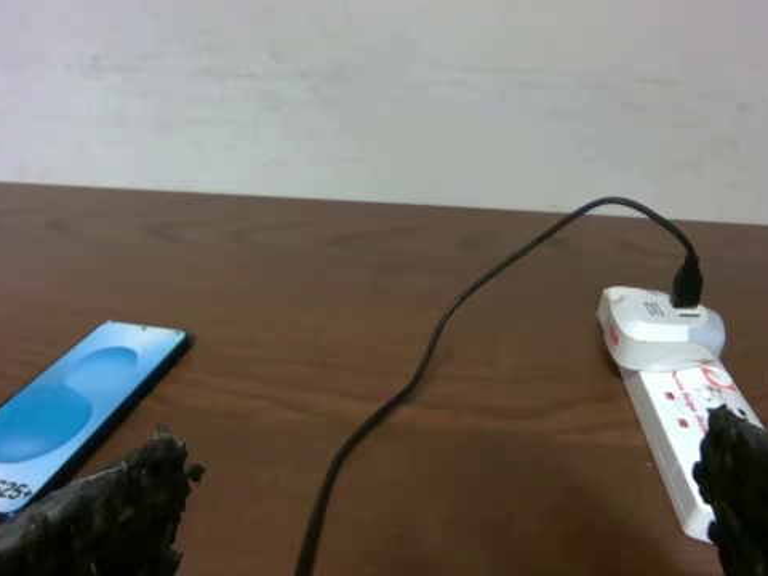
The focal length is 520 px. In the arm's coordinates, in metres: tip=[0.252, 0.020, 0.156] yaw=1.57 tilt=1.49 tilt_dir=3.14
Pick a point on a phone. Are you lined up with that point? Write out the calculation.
Phone: at (24, 448)
Going straight down, the gripper lands: below the picture
Offset right in the picture ~ -0.217 m
Offset up in the picture ~ 0.137 m
Picture right, in the arm's axes = (cos(yaw), sin(yaw)) = (cos(1.57), sin(1.57)) = (0.001, 1.000)
Picture up, in the arm's axes = (-sin(yaw), cos(yaw)) = (-1.000, 0.001)
Move = offset right * picture right + offset up * picture up = -0.217 * (0.001, 1.000) + 0.137 * (-1.000, 0.001) = (-0.137, -0.217) m
Goal = tip + move = (0.252, 0.020) + (-0.137, -0.217) = (0.115, -0.197) m
Distance to move = sqrt((-0.137)**2 + (-0.217)**2) = 0.257 m
Lined up (within 0.02 m)? 0.257 >= 0.02, so no
